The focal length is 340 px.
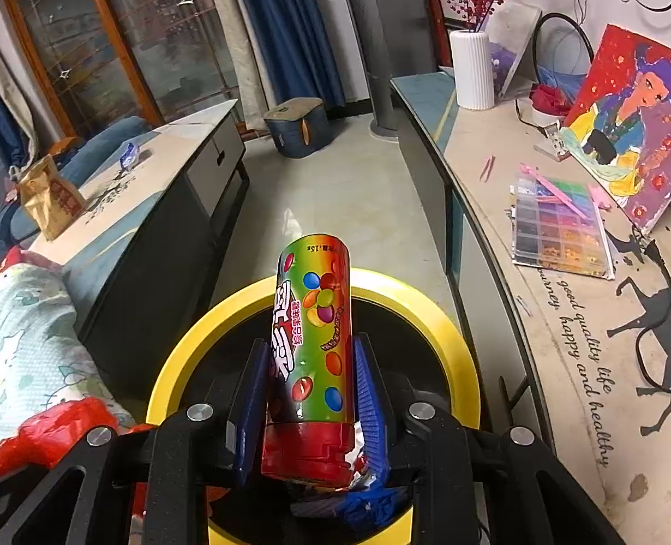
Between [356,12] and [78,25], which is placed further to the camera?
[78,25]

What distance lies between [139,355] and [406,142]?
94.2cm

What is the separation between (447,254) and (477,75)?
0.432 m

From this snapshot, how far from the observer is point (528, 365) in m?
0.295

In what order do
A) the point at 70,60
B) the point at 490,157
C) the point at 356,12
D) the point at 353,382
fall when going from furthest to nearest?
1. the point at 70,60
2. the point at 356,12
3. the point at 490,157
4. the point at 353,382

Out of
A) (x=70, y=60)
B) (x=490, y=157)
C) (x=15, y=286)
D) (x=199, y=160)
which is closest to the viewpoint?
(x=15, y=286)

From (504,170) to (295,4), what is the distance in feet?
5.032

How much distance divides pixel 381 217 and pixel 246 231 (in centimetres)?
53.2

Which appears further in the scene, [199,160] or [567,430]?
[199,160]

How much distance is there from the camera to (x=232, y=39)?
143.6 centimetres

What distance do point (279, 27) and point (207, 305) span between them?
4.677 ft

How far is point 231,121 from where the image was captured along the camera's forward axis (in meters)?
1.330

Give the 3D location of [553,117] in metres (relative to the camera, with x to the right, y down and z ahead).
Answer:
(0.472, -0.324, 0.548)

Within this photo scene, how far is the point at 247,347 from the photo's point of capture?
32.9 centimetres

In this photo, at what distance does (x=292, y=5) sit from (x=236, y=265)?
1.372m

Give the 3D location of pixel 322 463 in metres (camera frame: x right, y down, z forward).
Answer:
(-0.003, 0.059, 0.091)

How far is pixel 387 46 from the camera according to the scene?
1.257 m

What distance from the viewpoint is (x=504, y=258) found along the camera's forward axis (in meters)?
0.382

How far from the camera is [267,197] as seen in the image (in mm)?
1448

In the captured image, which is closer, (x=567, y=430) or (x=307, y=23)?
(x=567, y=430)

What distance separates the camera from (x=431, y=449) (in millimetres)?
66

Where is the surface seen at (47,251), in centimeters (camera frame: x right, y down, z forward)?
(-89.4, -6.4, 76.5)

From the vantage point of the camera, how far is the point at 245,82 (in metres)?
1.620
